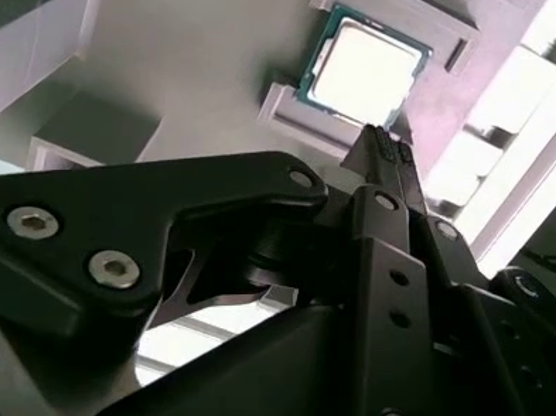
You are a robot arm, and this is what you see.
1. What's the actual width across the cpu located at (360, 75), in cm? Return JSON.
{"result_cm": 3.6}
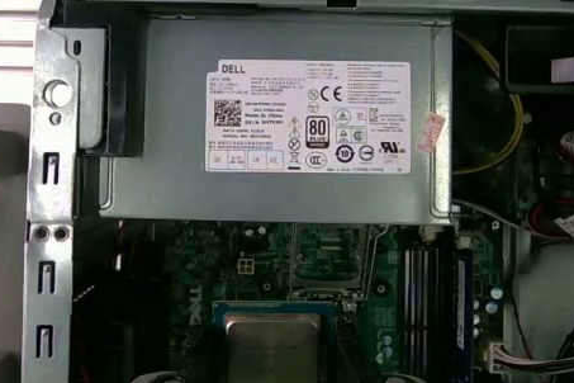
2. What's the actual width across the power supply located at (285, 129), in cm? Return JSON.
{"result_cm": 7.8}
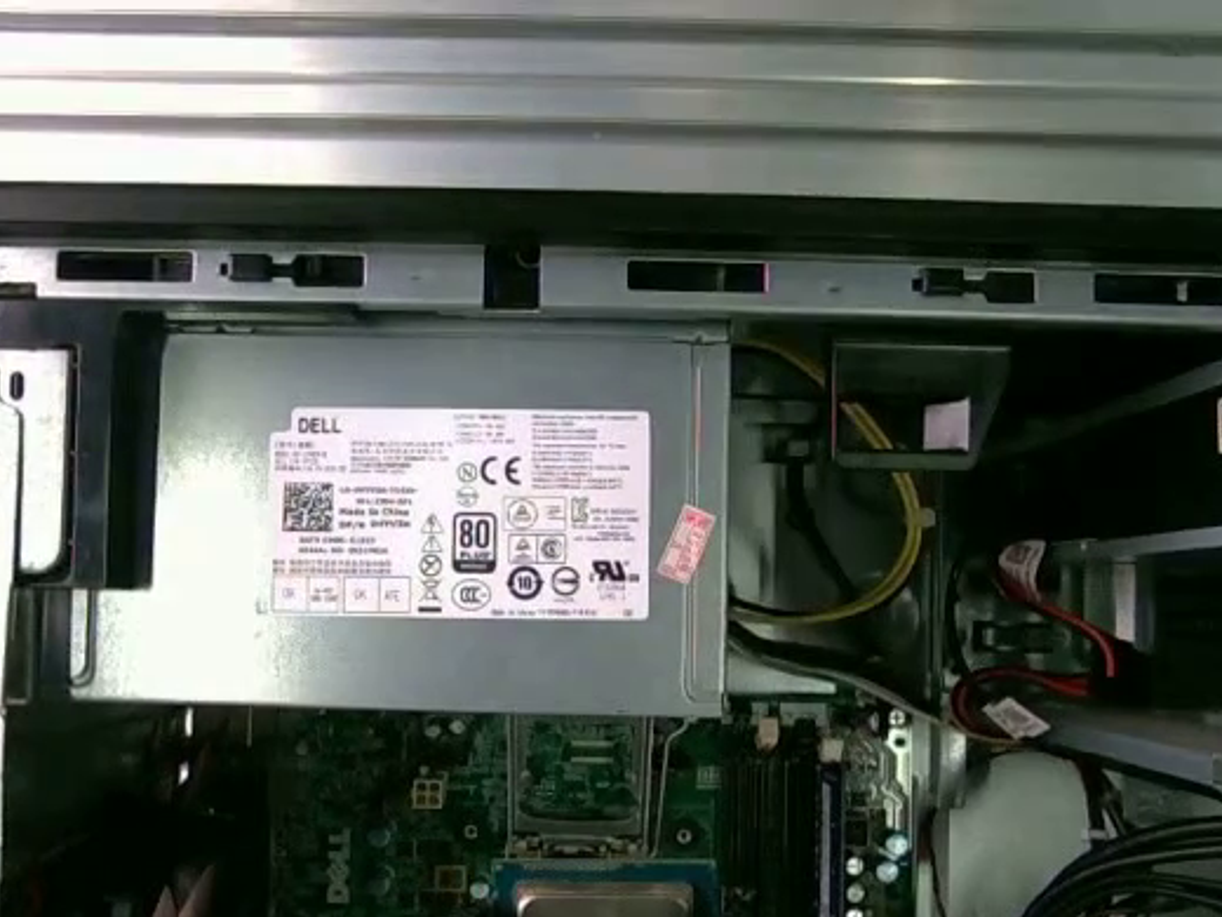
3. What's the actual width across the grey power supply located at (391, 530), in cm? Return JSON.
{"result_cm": 7.8}
